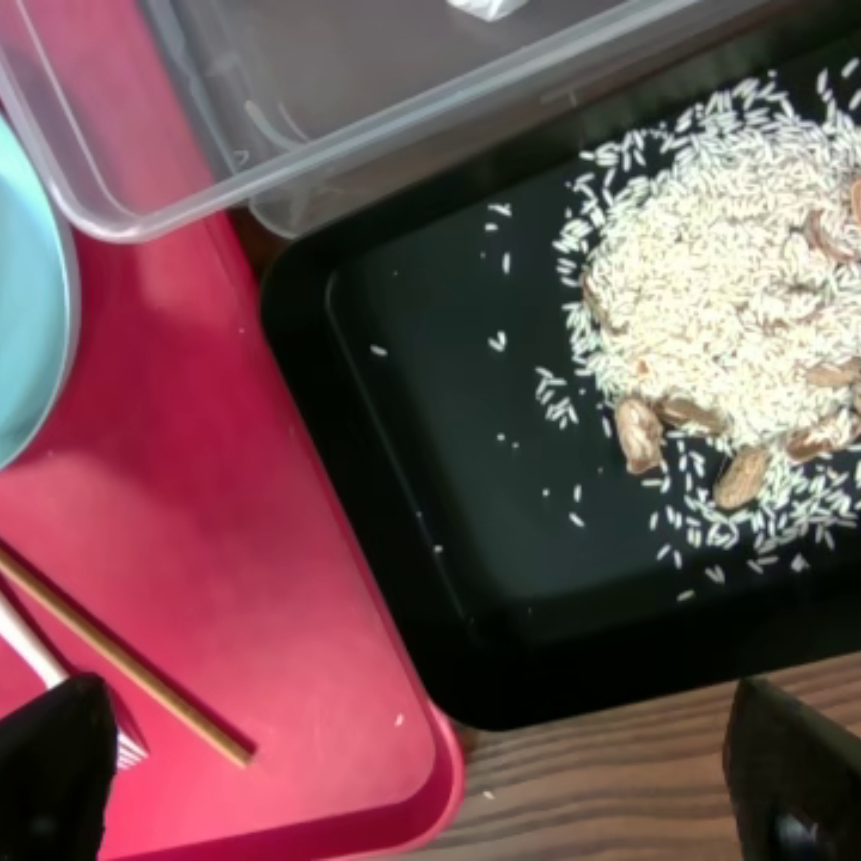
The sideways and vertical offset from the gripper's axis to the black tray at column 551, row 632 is 2.0 in right and 5.0 in down.
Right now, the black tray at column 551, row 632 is 8.7 in from the gripper tips.
